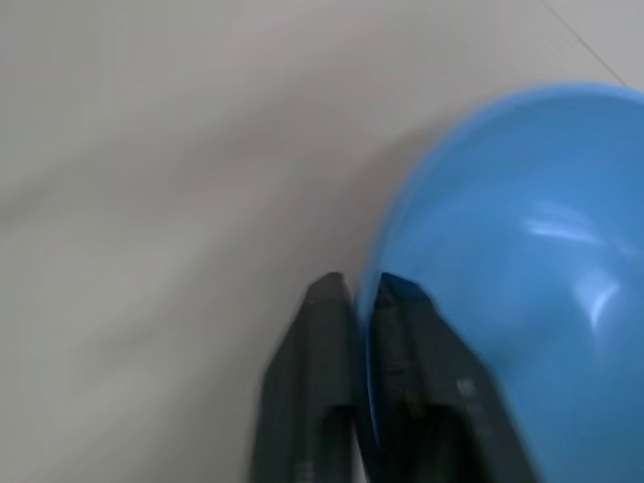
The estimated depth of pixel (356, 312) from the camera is 83 millimetres.
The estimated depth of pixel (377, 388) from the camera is 68 millimetres.
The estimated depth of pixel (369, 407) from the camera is 68 millimetres.
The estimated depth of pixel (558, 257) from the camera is 132 millimetres.
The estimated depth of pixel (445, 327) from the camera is 70 millimetres.
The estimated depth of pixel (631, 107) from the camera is 100 millimetres.
